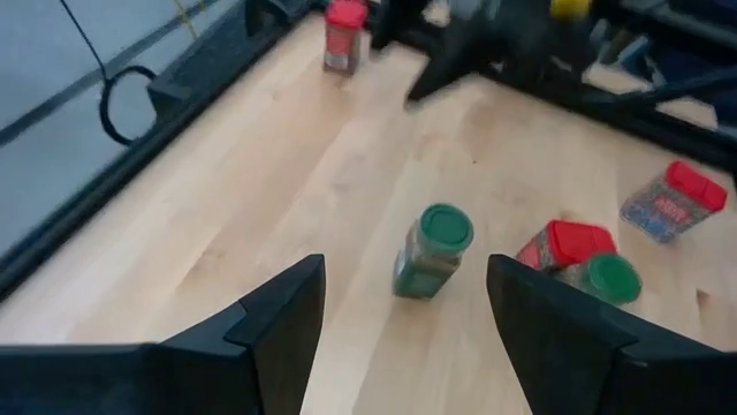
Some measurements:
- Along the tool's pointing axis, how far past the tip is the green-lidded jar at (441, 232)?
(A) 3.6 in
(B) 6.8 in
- B
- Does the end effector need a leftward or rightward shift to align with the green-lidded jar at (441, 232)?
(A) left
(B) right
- B
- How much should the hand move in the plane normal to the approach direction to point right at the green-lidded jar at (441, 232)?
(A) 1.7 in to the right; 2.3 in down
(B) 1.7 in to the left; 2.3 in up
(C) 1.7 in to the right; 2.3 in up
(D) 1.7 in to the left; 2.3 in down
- A
